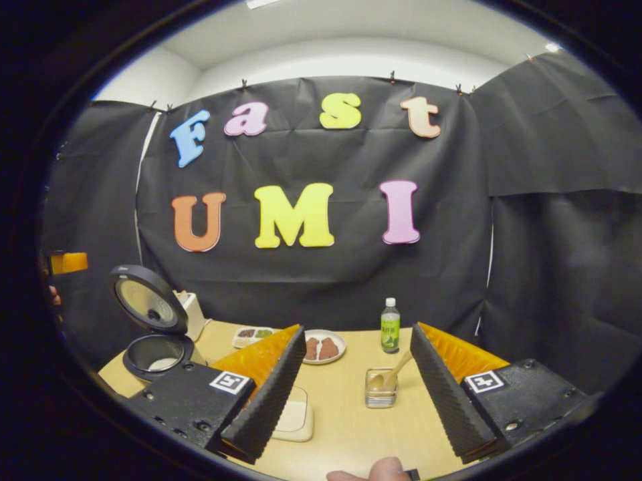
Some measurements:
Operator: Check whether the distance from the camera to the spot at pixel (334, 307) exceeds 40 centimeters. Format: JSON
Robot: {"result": true}
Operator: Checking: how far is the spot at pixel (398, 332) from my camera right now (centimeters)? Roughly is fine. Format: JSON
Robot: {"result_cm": 61}
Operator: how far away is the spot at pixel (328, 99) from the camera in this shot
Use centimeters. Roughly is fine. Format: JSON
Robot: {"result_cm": 87}
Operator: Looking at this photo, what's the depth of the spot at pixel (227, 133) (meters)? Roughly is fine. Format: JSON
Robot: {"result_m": 0.86}
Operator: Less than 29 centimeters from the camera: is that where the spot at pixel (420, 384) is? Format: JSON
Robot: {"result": false}
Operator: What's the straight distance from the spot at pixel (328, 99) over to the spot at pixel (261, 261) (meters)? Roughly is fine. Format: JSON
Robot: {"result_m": 0.96}
